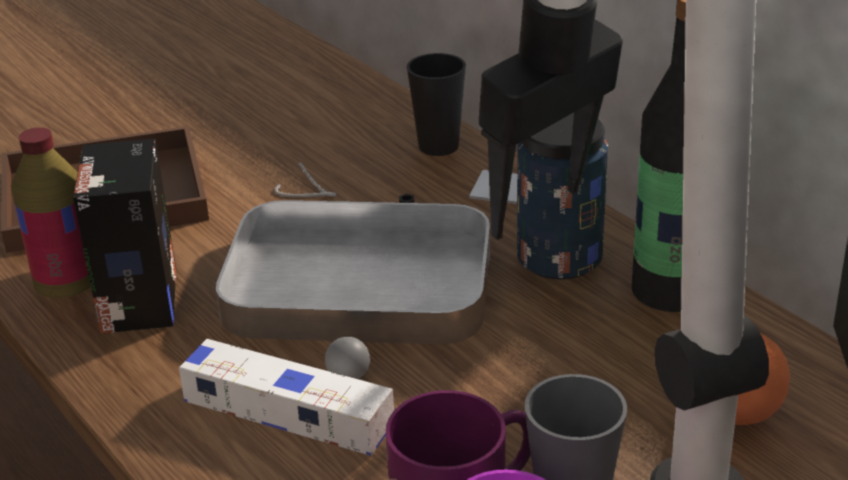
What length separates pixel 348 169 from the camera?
1520 millimetres

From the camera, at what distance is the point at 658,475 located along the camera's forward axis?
1038 millimetres

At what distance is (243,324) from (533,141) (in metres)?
0.318

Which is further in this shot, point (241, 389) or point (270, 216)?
point (270, 216)

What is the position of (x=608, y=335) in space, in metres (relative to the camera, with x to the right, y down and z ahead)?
(0.170, 0.088, 1.247)

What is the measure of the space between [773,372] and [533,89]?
0.301 m

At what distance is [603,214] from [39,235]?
1.773ft

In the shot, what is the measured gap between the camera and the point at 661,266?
125.0 centimetres

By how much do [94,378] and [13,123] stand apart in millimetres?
539

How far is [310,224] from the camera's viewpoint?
140.9 centimetres

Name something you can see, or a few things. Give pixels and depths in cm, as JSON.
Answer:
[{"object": "bottle", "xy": [49, 217], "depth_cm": 127.8}, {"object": "mug", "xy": [450, 437], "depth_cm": 105.9}]

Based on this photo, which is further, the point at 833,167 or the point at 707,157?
the point at 833,167

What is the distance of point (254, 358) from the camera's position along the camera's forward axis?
3.845 feet

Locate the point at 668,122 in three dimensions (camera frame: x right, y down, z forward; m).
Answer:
(0.212, -0.102, 1.176)

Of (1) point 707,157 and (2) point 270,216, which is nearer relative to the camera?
(1) point 707,157

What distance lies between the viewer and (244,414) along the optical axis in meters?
1.161

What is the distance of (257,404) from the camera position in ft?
3.762

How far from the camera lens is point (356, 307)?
4.238 feet
